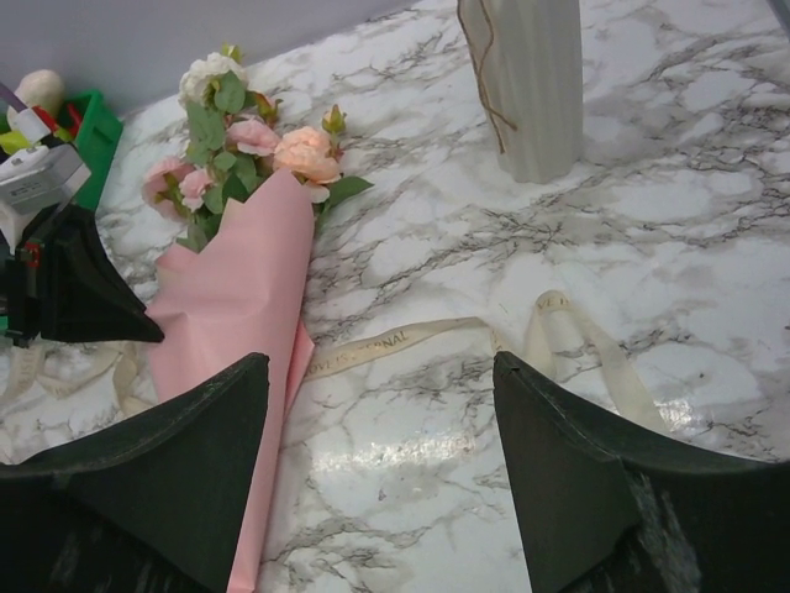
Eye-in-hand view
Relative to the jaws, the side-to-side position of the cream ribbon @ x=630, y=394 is eighteen centimetres to the right.
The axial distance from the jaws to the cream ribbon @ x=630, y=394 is ten centimetres.
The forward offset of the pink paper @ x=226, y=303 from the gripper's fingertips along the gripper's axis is twenty centimetres.
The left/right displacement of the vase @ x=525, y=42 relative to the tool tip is nine centimetres to the right.
